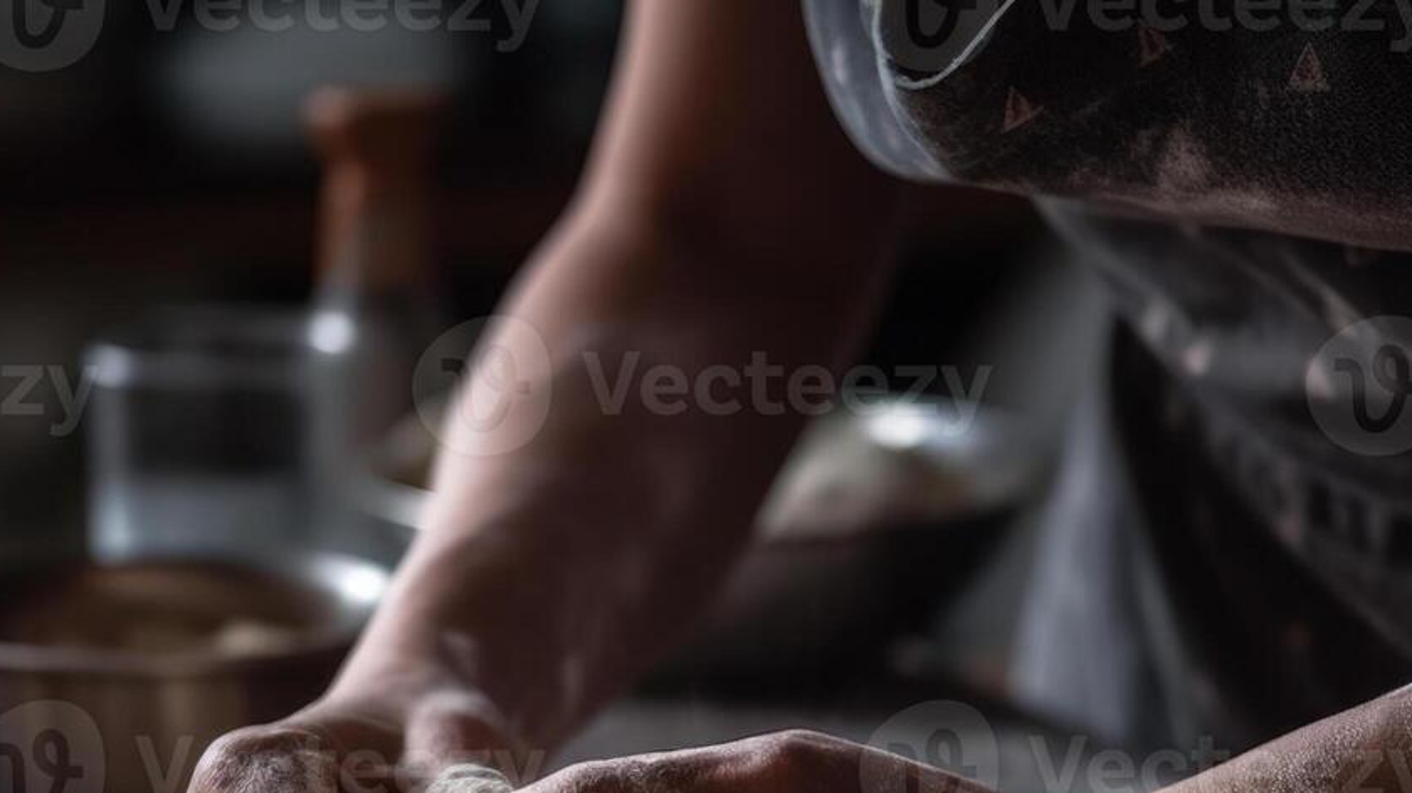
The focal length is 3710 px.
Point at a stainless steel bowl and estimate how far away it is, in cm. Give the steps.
Location: (804, 563)
Edges: (374, 553), (1007, 530)
Apparent size = sqrt((1007 - 374)^2 + (553 - 530)^2) = 633 px
Physical size ≈ 24.6 cm
Distance from the camera = focal length * physical size / apparent size = 3710 * 24.6 / 633 = 144.2 cm
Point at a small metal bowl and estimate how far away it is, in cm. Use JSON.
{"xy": [123, 684], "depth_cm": 121.9}
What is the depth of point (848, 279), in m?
1.268
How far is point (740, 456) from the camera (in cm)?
123.4
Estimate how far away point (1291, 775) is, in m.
0.929
